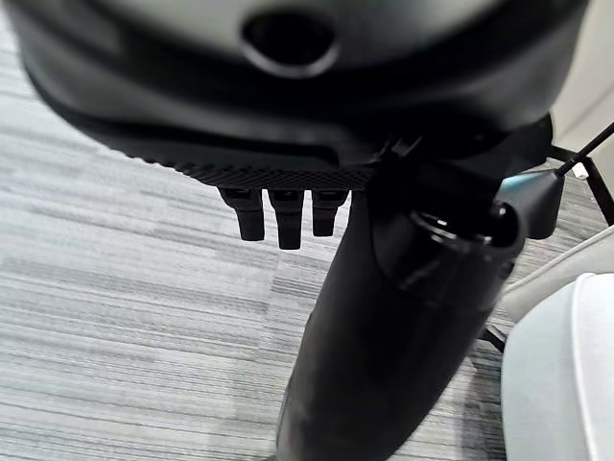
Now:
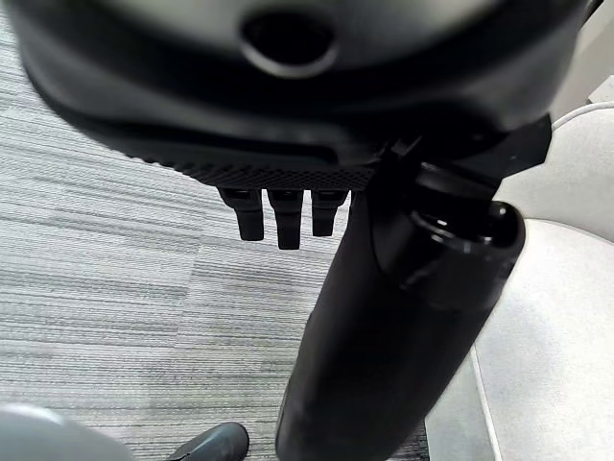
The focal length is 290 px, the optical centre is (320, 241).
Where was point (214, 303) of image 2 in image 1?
[290, 322]
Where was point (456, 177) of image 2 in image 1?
on the gripper
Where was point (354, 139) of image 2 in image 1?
on the gripper
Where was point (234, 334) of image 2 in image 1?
hidden
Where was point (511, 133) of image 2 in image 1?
on the gripper
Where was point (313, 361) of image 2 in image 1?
on the gripper
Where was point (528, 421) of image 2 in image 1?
out of view
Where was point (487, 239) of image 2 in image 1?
on the gripper
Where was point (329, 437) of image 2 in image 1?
on the gripper
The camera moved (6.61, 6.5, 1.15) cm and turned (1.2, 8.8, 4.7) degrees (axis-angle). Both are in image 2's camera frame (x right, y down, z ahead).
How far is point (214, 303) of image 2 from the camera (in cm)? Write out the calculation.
Same point in image 1: (290, 322)
Lens distortion: small
With the camera's turn undone = (290, 322) rotated by (-1.2, -8.8, -4.7) degrees = (251, 335)
Shift in x = 251 - 214 = 37 px
Pixels from centre = 251 - 320 = -69 px
Depth = (focal length * move right - pixels from centre * move ahead) / shift = (290 * 6.61 - (-69) * 1.15) / 37 = (1916.9 - (-79.35)) / 37 = 1996.25 / 37 = 54.0 cm
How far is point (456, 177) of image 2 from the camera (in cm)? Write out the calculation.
Same point in image 1: it moves with the camera, so can't triangulate
Depth by eye: about 6.0 cm
